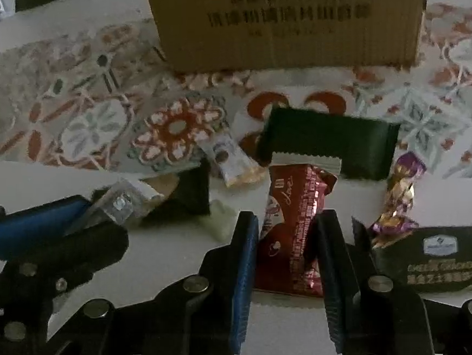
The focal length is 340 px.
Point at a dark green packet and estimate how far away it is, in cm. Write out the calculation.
Pixel: (326, 141)
Endpoints: (261, 134), (393, 154)
Size in the image = √((393 - 261)² + (154 - 134)²) = 134 px
Physical size ≈ 8.7 cm
Distance = focal length · physical size / size in the image = 340 · 8.7 / 134 = 22.1 cm
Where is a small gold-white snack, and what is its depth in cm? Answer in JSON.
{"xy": [228, 160], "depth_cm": 20.8}
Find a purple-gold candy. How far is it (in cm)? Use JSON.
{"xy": [398, 196], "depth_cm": 16.5}
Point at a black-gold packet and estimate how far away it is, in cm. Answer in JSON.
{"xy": [178, 191], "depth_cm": 18.5}
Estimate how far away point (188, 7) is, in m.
0.256
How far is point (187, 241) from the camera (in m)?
0.178
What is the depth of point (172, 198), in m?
0.183
